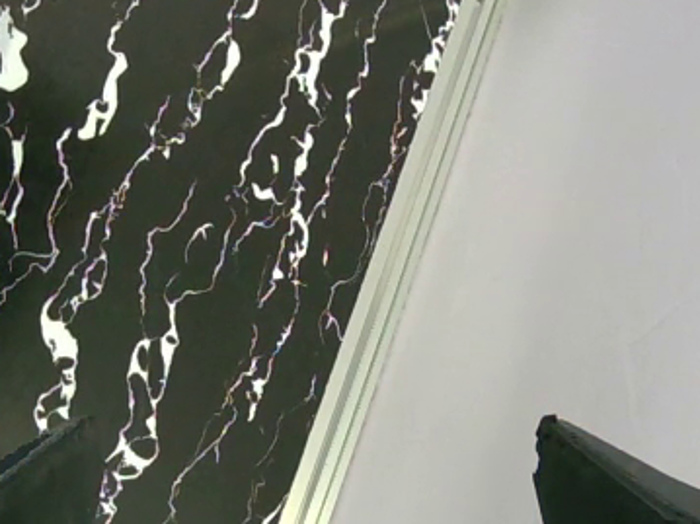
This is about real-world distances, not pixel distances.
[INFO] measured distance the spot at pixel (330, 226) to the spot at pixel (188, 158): 11.0 cm
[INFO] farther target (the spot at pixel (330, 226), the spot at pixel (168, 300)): the spot at pixel (330, 226)
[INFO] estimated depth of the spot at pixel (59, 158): 38.9 cm
